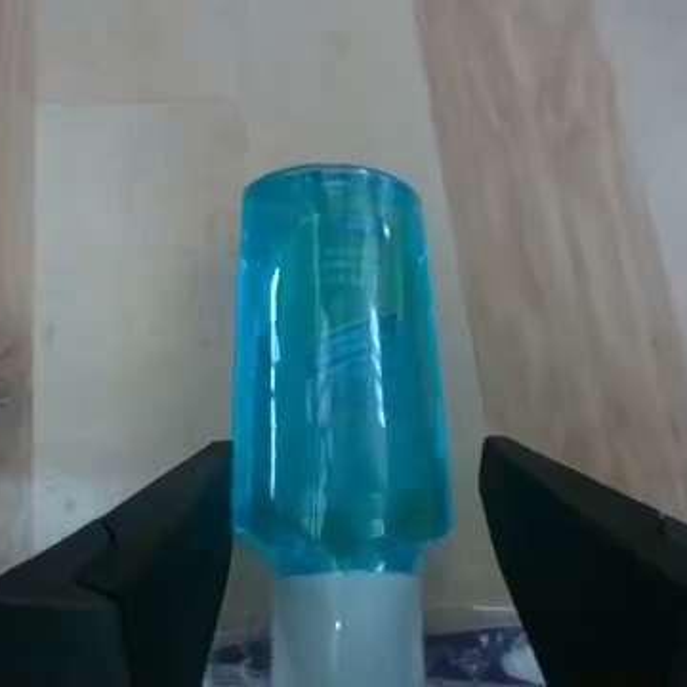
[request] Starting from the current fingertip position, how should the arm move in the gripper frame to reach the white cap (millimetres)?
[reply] left 5, then down 9, then back 27
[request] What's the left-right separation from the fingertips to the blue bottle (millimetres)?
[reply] left 5
